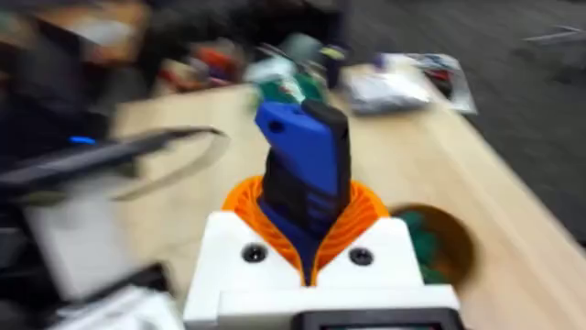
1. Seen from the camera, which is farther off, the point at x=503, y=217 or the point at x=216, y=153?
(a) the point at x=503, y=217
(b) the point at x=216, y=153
b
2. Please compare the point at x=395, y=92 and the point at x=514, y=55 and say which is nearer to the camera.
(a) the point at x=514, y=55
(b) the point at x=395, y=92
b
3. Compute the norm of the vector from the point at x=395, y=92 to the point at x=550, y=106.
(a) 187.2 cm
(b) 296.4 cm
a
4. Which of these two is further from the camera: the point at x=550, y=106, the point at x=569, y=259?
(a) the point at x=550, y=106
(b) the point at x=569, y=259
a
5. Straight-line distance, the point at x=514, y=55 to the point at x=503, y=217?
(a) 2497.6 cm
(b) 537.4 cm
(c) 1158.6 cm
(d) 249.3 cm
d
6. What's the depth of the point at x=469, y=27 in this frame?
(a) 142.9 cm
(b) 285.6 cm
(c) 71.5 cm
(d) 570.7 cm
b
